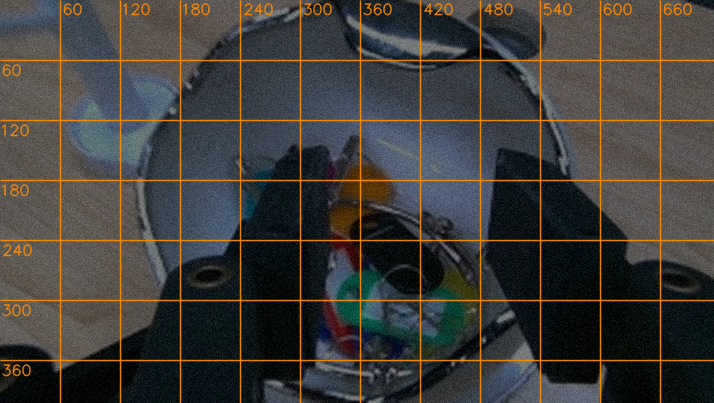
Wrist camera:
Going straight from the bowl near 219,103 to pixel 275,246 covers 12.4 cm.
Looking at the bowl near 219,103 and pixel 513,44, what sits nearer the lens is the bowl near 219,103.
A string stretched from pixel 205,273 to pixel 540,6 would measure 31.4 cm.
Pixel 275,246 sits 7.7 cm from the camera.
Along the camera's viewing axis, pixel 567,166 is 14.2 cm out.
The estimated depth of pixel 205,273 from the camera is 7.5 cm.
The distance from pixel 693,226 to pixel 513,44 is 14.8 cm.
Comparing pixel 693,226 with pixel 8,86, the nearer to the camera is pixel 693,226.
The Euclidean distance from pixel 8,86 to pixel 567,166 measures 31.3 cm.
